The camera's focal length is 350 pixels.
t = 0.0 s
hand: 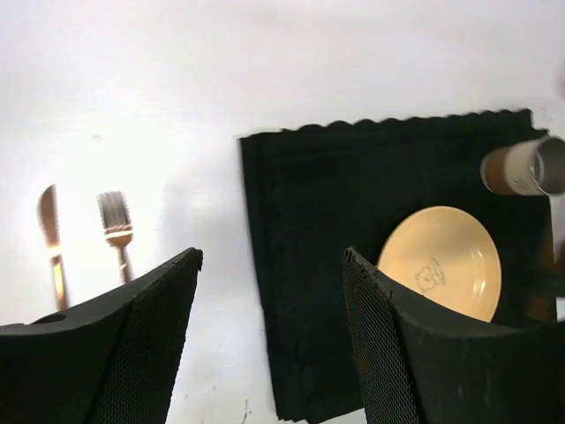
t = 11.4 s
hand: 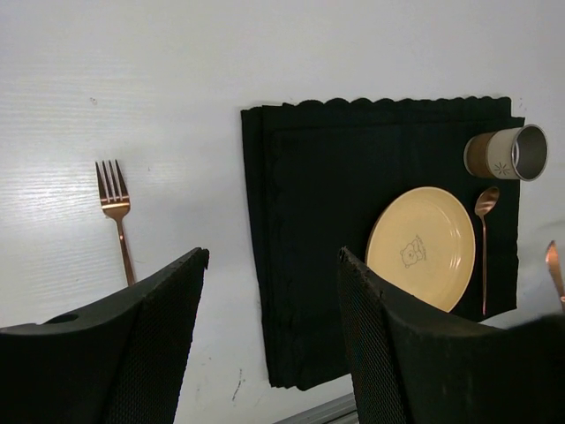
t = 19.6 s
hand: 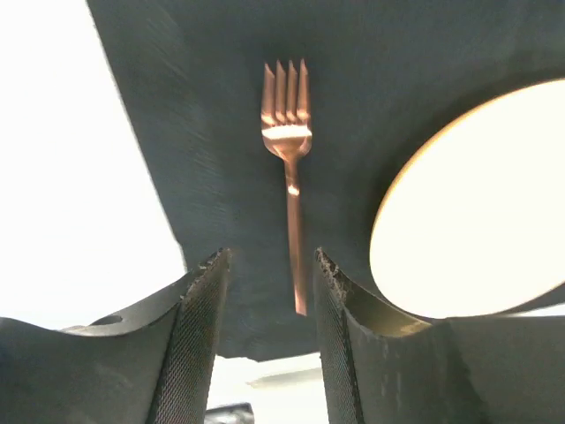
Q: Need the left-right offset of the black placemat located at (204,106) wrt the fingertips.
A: Left: 0.04 meters.
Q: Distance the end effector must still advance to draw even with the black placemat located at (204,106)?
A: 0.10 meters.
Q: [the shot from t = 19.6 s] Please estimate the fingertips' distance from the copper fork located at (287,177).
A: 0.09 meters.
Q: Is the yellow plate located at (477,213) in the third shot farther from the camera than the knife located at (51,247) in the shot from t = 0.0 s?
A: No.
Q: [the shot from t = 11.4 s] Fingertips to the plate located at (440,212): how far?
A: 0.44 meters.
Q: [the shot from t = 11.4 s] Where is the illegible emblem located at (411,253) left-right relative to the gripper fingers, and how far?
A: Right: 0.19 meters.
